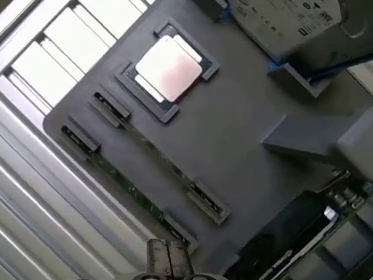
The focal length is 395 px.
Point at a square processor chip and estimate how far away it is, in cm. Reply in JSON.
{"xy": [167, 67], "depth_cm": 30.9}
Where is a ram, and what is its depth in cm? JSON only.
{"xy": [137, 189], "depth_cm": 32.5}
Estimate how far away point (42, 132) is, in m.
0.33
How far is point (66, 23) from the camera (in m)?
0.33
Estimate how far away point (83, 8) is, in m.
0.33
